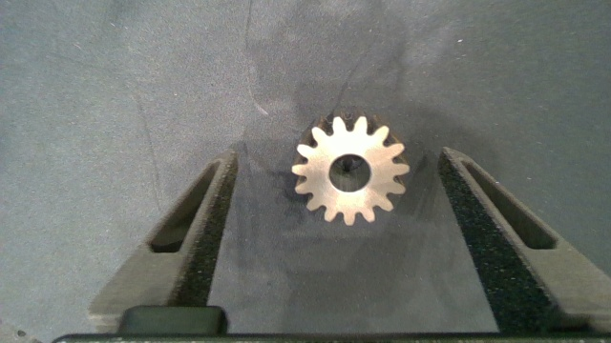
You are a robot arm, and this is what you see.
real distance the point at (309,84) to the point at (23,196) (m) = 0.158
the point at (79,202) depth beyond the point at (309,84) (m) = 0.030
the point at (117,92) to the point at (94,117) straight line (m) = 0.018
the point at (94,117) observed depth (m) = 0.140
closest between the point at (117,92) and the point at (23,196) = point at (117,92)
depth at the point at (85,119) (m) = 0.141
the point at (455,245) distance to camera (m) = 0.148
